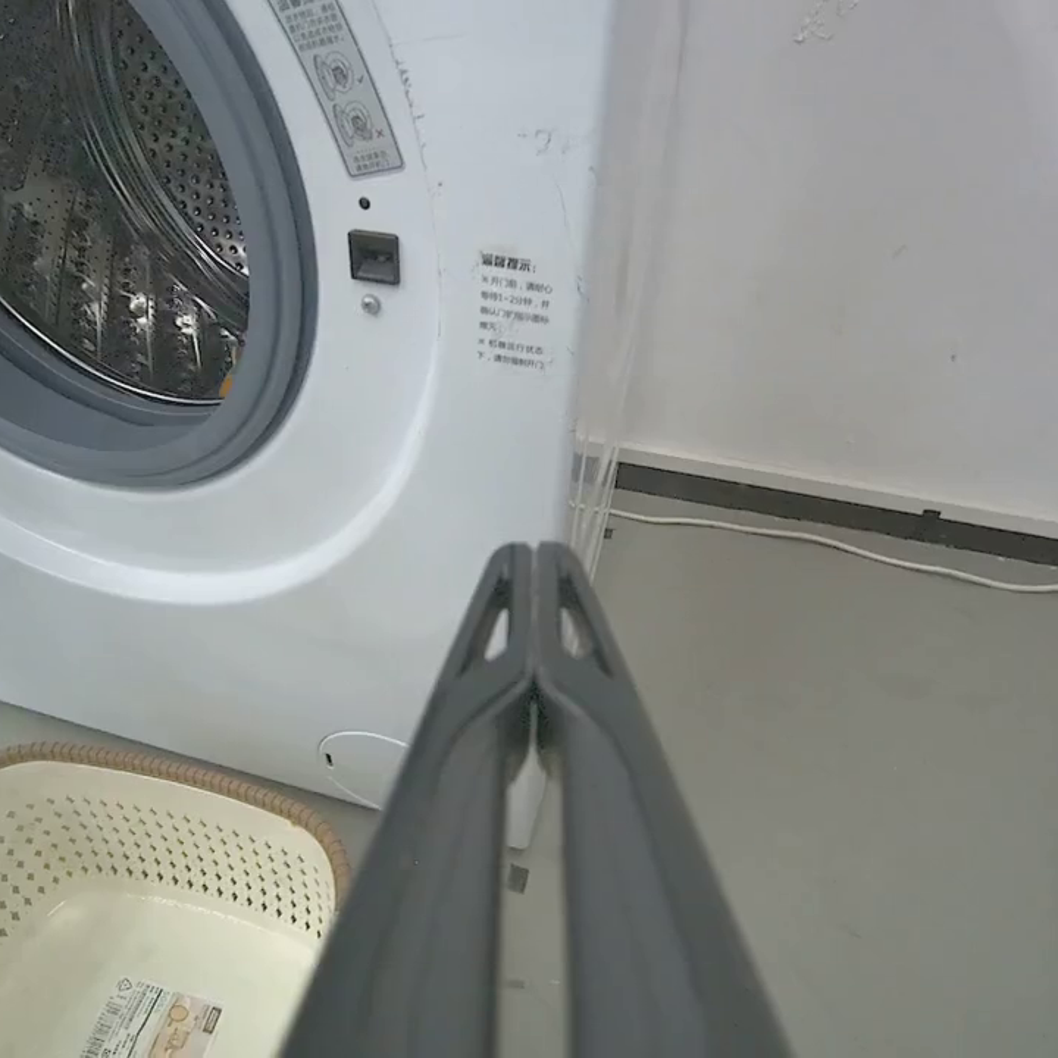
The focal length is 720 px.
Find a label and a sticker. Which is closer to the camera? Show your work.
Label: pixel (516, 291), depth ~ 29.3 cm
Sticker: pixel (157, 1023), depth ~ 49.1 cm
Depths: 29.3 < 49.1
Closer to the camera: label
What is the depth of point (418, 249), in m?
0.312
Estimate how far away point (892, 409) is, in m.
0.828
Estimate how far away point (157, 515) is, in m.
0.467
